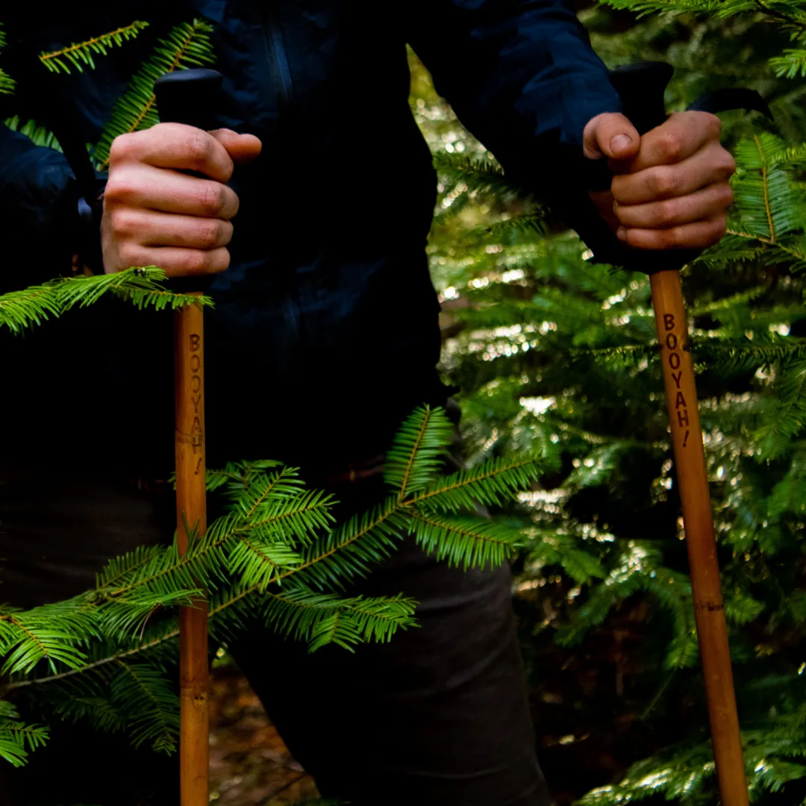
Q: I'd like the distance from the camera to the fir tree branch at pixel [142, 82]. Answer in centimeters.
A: 80.1 centimeters
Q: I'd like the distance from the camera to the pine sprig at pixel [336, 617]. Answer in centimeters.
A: 74.5 centimeters
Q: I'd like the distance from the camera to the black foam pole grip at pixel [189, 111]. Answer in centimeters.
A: 71.3 centimeters
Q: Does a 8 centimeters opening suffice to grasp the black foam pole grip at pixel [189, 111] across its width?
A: Yes
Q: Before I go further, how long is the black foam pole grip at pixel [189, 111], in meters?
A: 0.123 meters
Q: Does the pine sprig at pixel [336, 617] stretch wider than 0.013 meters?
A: Yes
